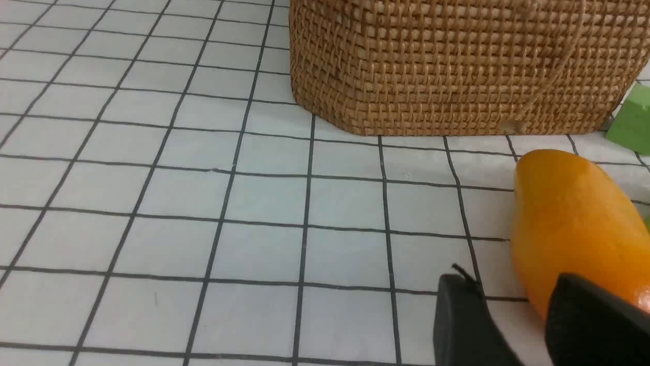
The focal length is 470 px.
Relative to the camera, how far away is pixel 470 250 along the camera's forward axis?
266 mm

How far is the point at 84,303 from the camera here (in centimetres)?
22.5

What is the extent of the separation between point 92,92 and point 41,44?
0.085 metres

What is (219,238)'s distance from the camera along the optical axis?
0.258m

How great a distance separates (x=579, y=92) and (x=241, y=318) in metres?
0.270

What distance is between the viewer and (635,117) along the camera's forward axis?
333mm

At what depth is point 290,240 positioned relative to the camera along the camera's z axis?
26.1 cm

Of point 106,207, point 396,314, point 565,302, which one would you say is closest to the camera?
point 565,302

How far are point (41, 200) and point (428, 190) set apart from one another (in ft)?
0.749

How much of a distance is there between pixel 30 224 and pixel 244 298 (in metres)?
0.126

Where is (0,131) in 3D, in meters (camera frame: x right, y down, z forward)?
(-0.209, -0.033, 0.305)

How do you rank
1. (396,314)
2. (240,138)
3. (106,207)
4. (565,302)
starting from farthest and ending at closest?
(240,138) > (106,207) > (396,314) > (565,302)

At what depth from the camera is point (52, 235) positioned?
0.826 feet

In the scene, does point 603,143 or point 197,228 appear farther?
point 603,143

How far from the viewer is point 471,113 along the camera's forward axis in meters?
0.325

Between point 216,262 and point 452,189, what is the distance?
0.154 meters

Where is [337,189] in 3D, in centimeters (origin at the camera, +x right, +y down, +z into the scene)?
(0.8, 0.4, 29.2)

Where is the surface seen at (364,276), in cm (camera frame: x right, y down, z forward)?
(2.1, 5.0, 24.8)

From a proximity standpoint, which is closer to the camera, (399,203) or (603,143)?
(399,203)

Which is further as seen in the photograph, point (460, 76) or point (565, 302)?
point (460, 76)

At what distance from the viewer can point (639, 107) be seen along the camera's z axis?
12.92 inches

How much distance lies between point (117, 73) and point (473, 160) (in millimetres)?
272

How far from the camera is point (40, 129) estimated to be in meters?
0.310
